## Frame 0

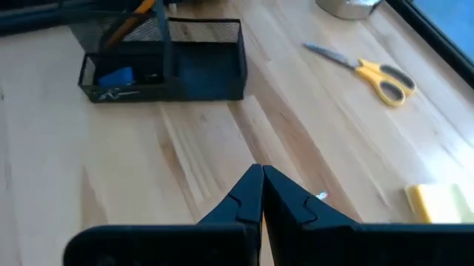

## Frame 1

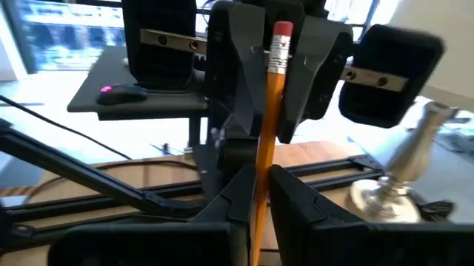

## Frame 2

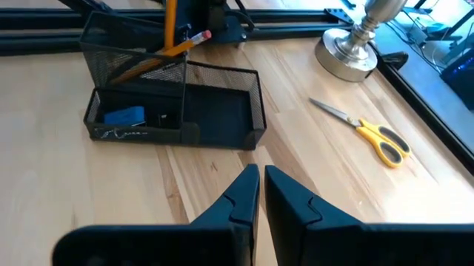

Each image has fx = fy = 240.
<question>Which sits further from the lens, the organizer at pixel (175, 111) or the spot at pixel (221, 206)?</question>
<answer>The organizer at pixel (175, 111).</answer>
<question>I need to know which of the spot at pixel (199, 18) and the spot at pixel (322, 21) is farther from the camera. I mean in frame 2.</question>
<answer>The spot at pixel (322, 21).</answer>
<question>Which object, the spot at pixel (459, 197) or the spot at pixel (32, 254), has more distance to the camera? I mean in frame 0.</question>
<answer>The spot at pixel (459, 197).</answer>
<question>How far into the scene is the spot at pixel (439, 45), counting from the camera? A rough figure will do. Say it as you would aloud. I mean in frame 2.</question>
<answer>Two thousand six hundred thirty-eight millimetres.</answer>
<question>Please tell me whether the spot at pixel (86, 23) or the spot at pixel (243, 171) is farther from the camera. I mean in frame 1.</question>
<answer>The spot at pixel (86, 23).</answer>
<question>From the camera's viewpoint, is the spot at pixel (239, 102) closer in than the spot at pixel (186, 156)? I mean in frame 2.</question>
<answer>Nope.</answer>
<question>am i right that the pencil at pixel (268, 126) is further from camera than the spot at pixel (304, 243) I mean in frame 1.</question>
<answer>Yep.</answer>
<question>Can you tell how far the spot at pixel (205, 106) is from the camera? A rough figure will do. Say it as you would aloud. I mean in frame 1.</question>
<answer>Six hundred eighty-one millimetres.</answer>
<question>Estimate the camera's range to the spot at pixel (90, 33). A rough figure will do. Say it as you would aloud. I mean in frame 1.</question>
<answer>Two thousand eight hundred twenty-six millimetres.</answer>
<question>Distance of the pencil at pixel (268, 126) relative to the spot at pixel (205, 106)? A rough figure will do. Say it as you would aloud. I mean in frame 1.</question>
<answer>Five hundred ninety-five millimetres.</answer>
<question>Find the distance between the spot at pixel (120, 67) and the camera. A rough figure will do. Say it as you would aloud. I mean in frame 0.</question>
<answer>Three hundred fifteen millimetres.</answer>
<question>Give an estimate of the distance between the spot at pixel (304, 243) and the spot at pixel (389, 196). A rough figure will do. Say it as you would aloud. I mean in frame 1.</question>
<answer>Four hundred seventy-six millimetres.</answer>
